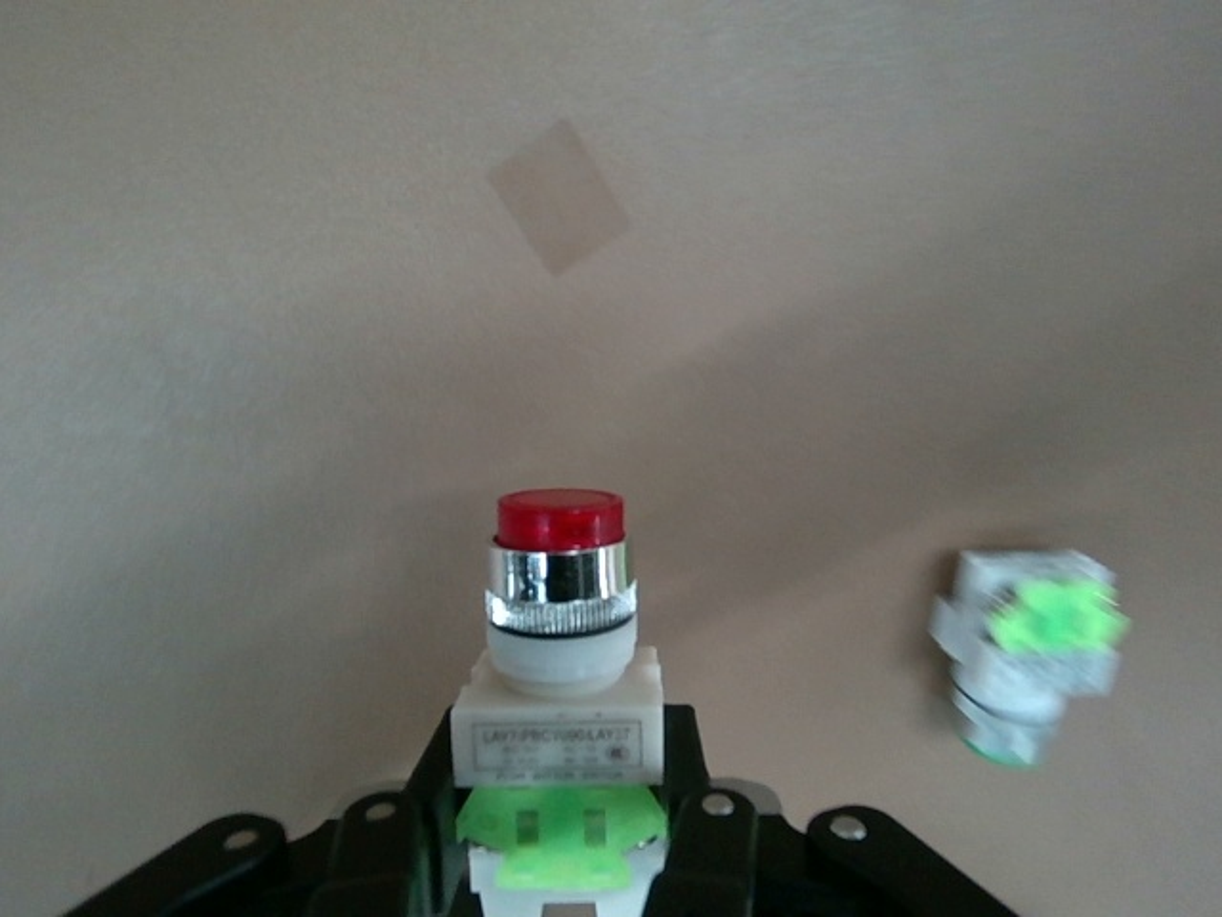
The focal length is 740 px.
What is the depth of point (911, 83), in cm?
18.0
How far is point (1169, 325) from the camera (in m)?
0.206
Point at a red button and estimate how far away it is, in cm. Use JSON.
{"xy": [537, 520], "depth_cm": 13.5}
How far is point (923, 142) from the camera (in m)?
0.184
